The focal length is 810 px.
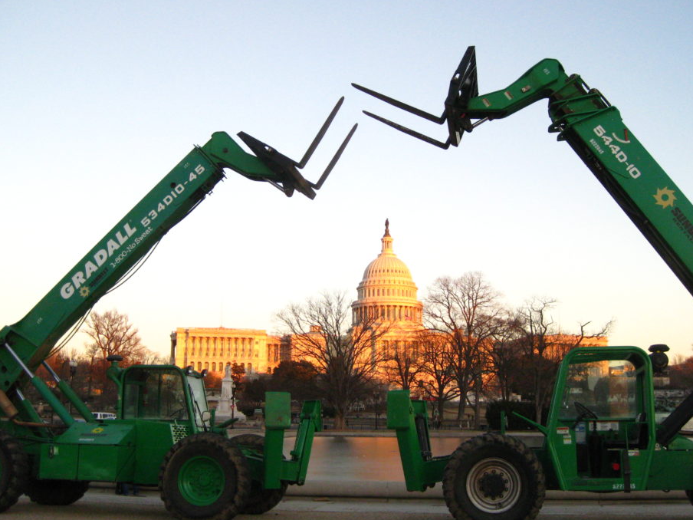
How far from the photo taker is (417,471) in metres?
10.2

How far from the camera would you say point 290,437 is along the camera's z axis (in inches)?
1332

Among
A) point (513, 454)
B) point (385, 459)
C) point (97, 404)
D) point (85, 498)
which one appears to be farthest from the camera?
point (97, 404)

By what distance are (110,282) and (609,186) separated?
7.14 metres

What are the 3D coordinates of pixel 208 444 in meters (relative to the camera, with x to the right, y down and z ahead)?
(-1.74, 2.34, 10.27)

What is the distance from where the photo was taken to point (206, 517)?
398 inches

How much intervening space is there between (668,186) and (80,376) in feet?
212

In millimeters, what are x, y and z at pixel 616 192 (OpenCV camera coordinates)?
(3544, -890, 10575)

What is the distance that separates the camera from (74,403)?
38.9 feet

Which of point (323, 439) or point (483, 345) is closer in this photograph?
point (323, 439)

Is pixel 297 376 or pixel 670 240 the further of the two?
pixel 297 376

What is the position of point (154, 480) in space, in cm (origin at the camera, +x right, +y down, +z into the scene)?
(-258, 297, 1092)

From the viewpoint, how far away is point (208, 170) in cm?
1187

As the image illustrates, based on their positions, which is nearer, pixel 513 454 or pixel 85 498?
pixel 513 454

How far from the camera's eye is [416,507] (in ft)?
41.5

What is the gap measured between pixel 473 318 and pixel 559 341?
7141 millimetres

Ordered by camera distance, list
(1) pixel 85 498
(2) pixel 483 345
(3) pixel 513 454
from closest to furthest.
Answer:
(3) pixel 513 454
(1) pixel 85 498
(2) pixel 483 345

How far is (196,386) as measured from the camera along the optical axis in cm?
1181

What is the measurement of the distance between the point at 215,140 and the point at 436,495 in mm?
6801

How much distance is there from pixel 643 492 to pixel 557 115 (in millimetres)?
6881

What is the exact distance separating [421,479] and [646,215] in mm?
4384

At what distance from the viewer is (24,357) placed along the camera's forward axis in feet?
37.8

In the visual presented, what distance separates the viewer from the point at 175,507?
33.4 feet
